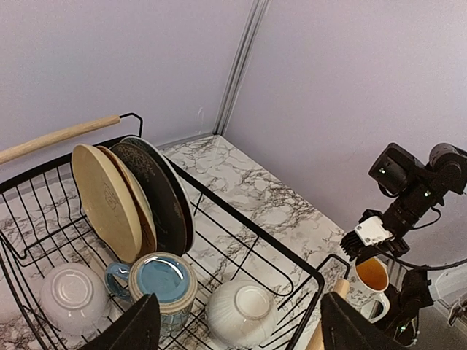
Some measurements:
After a horizontal flip (left swapped with right), which half of the image would the part of the pale yellow plate at <109, 207> be in, left or right?
Answer:
right
Would taping a card over the left half of the image leave the pale yellow plate at <109, 207> mostly uncovered?
Answer:
no
